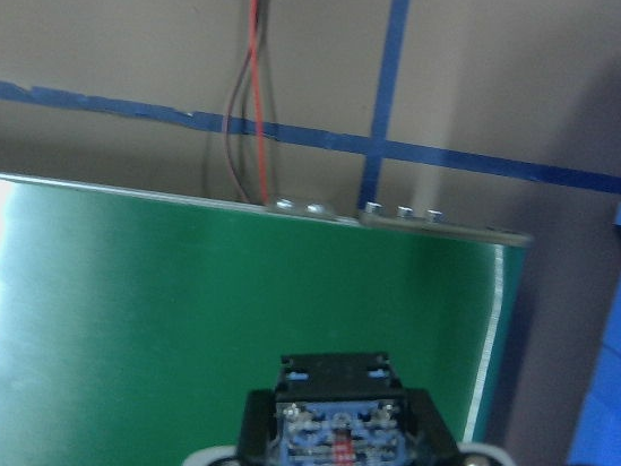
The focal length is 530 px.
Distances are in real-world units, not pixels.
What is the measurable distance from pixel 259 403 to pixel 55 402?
0.475ft

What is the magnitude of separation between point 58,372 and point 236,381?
0.082 m

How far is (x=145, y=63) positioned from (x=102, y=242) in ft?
0.370

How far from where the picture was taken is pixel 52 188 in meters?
0.227

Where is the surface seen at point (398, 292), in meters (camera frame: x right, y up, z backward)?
(0.041, -0.027, -0.243)

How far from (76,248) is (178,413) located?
0.090 meters

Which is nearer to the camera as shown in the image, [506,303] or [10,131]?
[506,303]

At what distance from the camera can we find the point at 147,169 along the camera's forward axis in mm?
298

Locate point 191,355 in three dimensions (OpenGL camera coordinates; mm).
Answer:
(-55, -57, -242)

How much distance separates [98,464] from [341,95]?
0.226 m

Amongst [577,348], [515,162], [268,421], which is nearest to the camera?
[268,421]

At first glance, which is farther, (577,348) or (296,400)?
(577,348)

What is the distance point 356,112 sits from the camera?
298mm

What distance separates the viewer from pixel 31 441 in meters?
0.244

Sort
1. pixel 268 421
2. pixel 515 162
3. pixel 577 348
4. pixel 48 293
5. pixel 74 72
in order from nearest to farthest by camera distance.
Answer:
pixel 268 421 → pixel 48 293 → pixel 74 72 → pixel 515 162 → pixel 577 348

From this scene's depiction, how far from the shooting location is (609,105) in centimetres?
30.5

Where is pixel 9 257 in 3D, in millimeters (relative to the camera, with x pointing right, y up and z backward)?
(-134, -11, -231)

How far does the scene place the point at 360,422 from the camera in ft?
0.471

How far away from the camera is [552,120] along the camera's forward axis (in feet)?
0.999

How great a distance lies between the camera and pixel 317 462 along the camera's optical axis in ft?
0.454

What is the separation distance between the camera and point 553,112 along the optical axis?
304 mm

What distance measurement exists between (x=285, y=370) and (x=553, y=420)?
248mm

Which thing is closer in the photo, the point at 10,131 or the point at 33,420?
the point at 33,420
